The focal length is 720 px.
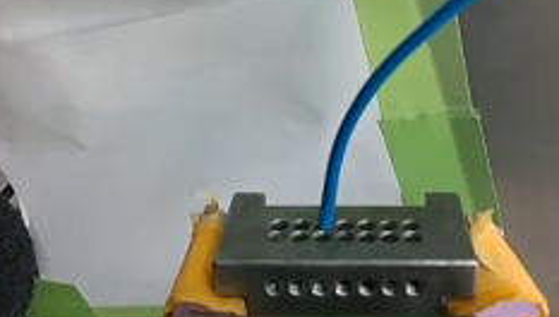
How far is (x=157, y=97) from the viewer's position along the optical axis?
35.8 centimetres

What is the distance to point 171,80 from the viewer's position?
34.7cm

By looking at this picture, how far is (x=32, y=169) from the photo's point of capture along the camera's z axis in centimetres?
44.1

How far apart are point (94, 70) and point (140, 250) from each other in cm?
12.8

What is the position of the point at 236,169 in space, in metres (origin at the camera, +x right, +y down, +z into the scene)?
(-0.022, 0.005, 0.368)

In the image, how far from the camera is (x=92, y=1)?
0.335 meters

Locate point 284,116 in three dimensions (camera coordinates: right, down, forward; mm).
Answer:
(2, -19, 333)

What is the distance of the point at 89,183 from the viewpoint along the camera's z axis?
1.393ft

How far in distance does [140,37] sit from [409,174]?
139mm

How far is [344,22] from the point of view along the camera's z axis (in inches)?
11.39

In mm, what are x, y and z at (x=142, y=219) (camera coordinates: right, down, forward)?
(-79, 35, 425)

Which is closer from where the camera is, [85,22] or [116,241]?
[85,22]

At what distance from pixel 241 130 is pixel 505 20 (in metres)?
0.138

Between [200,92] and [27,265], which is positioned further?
[27,265]

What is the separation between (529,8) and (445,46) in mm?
36

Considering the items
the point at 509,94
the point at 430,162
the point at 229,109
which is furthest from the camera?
the point at 229,109

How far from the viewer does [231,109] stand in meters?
0.343

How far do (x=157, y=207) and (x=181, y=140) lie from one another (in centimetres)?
5.9

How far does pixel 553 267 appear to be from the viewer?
1.132ft

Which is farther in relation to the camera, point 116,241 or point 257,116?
point 116,241

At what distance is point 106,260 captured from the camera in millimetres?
463

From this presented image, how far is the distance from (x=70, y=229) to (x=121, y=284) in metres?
0.049

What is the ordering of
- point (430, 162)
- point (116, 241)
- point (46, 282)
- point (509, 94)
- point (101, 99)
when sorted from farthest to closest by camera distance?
point (46, 282), point (116, 241), point (101, 99), point (430, 162), point (509, 94)
